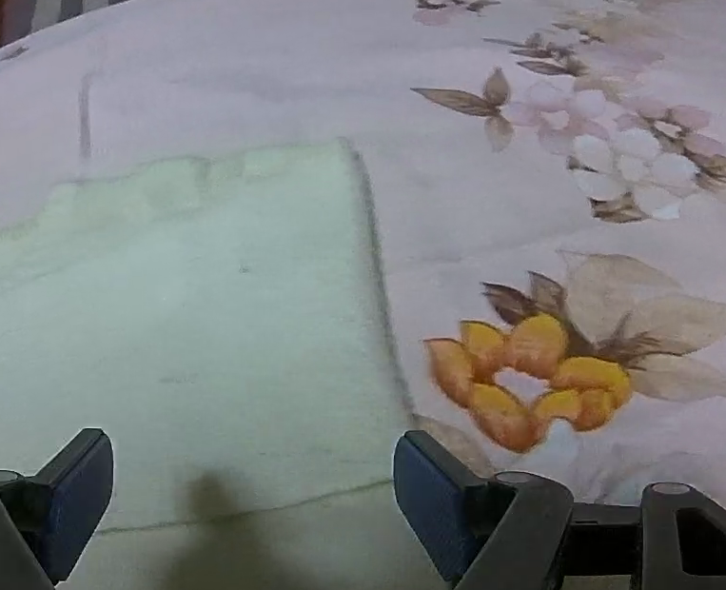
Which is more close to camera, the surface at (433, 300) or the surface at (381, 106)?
From the camera's viewpoint, the closer of the surface at (433, 300) and the surface at (381, 106) is the surface at (433, 300).
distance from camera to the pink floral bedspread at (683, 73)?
The distance from the camera to the pink floral bedspread at (683, 73) is 339 mm.
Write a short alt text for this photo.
Pale green cloth on floral bedding
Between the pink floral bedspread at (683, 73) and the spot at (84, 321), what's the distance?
The estimated distance from the spot at (84, 321) to the pink floral bedspread at (683, 73) is 318 mm.
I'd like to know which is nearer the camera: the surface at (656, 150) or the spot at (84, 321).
The surface at (656, 150) and the spot at (84, 321) differ in depth, and the closer of them is the spot at (84, 321).
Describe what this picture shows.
A gripper's two dark jaws reach over a pale green cloth lying on a light pinkish fabric printed with orange, white and pink flowers.
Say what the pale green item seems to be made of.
Soft fabric
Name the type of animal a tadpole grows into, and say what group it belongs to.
A tadpole grows into a frog or toad, which is an amphibian.
